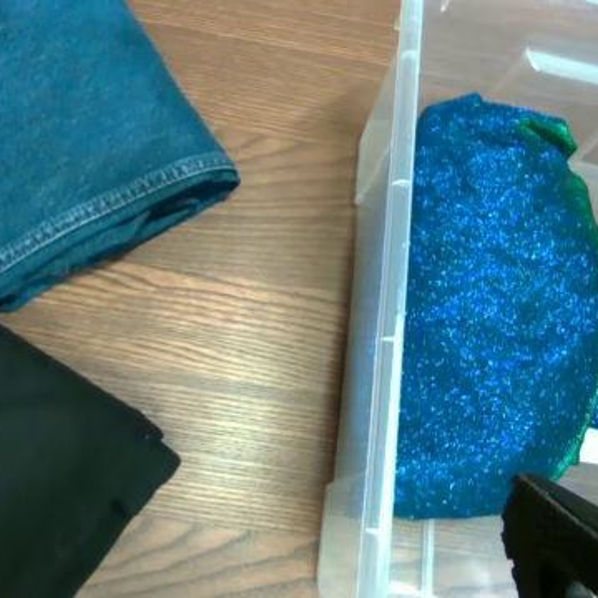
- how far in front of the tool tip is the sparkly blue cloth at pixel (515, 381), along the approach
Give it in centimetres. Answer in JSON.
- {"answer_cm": 18.6}
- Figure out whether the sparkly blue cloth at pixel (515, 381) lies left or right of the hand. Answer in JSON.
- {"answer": "right"}
